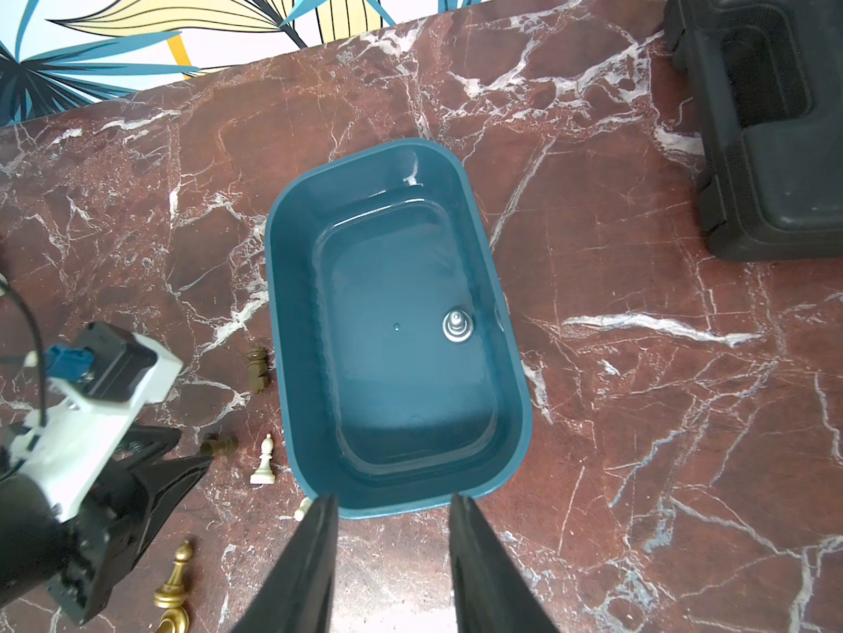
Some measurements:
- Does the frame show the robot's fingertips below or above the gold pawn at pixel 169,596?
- Above.
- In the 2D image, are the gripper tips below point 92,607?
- No.
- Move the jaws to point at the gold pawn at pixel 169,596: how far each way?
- 18.7 cm left / 24.6 cm down.
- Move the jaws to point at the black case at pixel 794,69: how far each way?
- 26.8 cm right / 11.7 cm up.
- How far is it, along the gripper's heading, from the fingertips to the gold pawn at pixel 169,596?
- 10.3 cm.
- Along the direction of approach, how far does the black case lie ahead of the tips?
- 21.9 cm.
